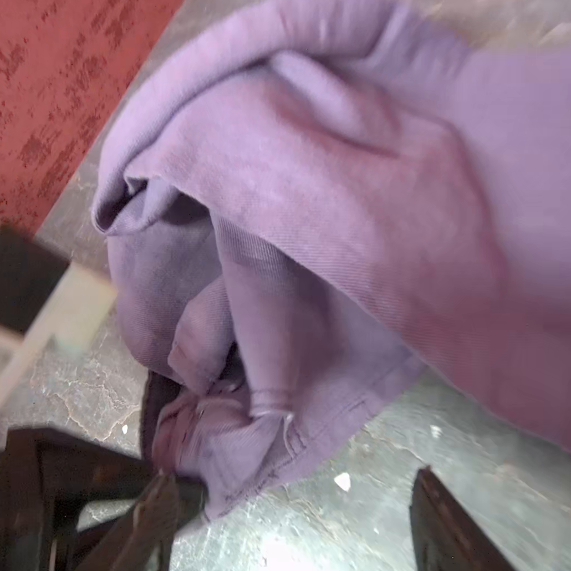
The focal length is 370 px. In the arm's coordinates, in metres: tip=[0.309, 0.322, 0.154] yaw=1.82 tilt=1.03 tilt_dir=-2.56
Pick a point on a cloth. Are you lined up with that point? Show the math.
Cloth: at (377, 200)
Spot straight below the gripper: (408, 500)
Error right in the image ≈ 0.021 m (measured parallel to the ground, though from here the point appears left of the landing spot)
Error up in the image ≈ 0.119 m
Image right, in the arm's axes = (cos(yaw), sin(yaw)) = (cos(1.82), sin(1.82)) = (-0.247, 0.969)
Image up, in the arm's axes = (-sin(yaw), cos(yaw)) = (-0.969, -0.247)
Move = error right × image right + error up × image up = 0.021 × (-0.247, 0.969) + 0.119 × (-0.969, -0.247) = (-0.120, -0.009) m
New position = tip + move = (0.309, 0.322) + (-0.120, -0.009) = (0.189, 0.313) m
Distance to move = √((-0.120)² + (-0.009)²) = 0.120 m
Lined up (within 0.02 m)? 0.120 ≥ 0.02, so no
